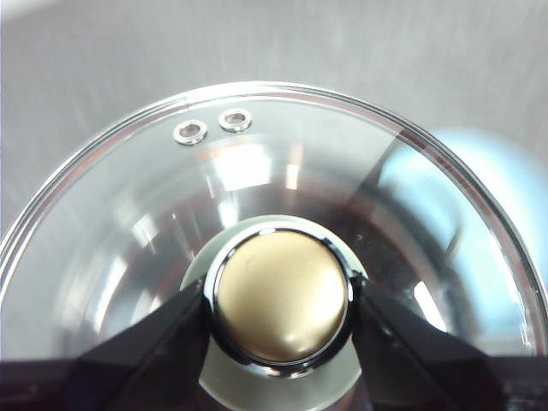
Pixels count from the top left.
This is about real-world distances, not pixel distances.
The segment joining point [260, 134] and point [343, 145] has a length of 1.6 inches.
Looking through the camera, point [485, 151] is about 17.4 inches away.
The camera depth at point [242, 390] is 4.5 inches.
